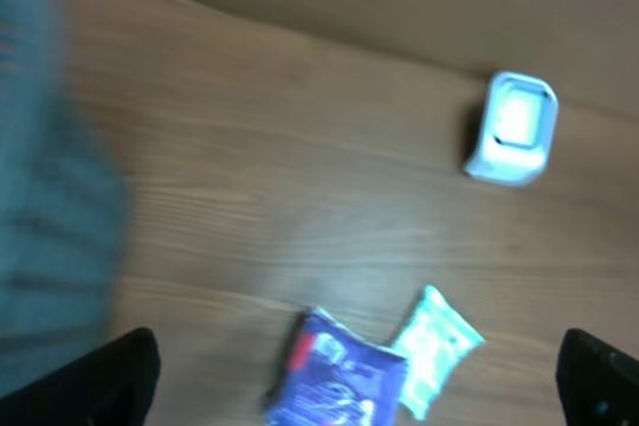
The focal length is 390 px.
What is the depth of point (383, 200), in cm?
51.5
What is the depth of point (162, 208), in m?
0.458
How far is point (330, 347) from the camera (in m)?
0.396
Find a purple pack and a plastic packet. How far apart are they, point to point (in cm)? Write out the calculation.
Purple pack: pixel (343, 382), depth ≈ 38.8 cm
Plastic packet: pixel (438, 337), depth ≈ 45.9 cm
Difference across the image ≈ 11.4 cm
Depth difference = 45.9 − 38.8 = 7.1 cm
Total distance = √(difference across the image² + depth difference²) = √(11.4² + 7.1²) = 13.4 cm
